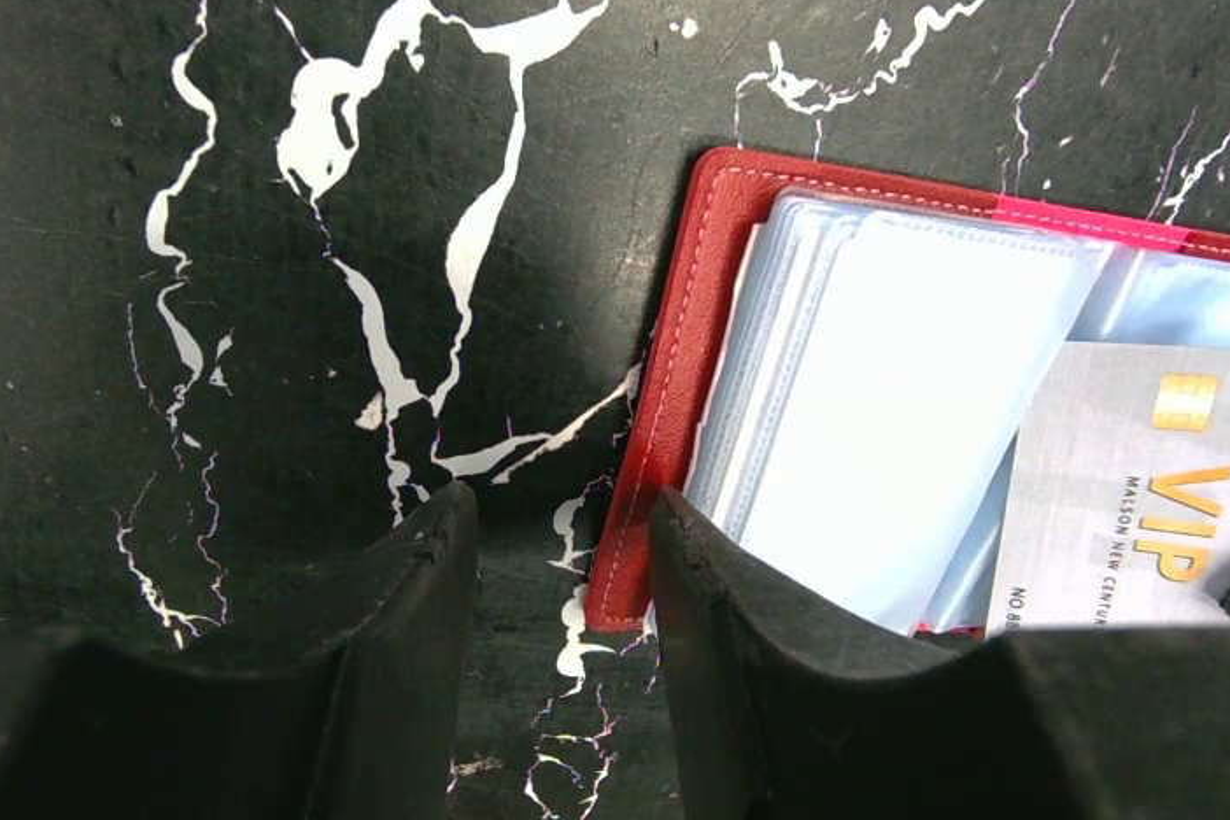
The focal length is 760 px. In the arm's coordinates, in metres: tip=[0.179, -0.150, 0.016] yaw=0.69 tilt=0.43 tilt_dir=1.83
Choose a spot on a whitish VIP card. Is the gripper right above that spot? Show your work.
Whitish VIP card: at (1171, 465)
Spot straight below the gripper: (556, 486)
Offset right in the picture ~ 0.115 m
Offset up in the picture ~ 0.009 m
Picture right, in the arm's axes = (cos(yaw), sin(yaw)) = (cos(0.69), sin(0.69)) = (0.771, 0.637)
Picture up, in the arm's axes = (-sin(yaw), cos(yaw)) = (-0.637, 0.771)
Move = offset right * picture right + offset up * picture up = 0.115 * (0.771, 0.637) + 0.009 * (-0.637, 0.771) = (0.083, 0.080) m
Goal = tip + move = (0.179, -0.150) + (0.083, 0.080) = (0.262, -0.070) m
Length of the move = sqrt(0.083**2 + 0.080**2) = 0.115 m
Lined up (within 0.02 m)? 0.115 >= 0.02, so no
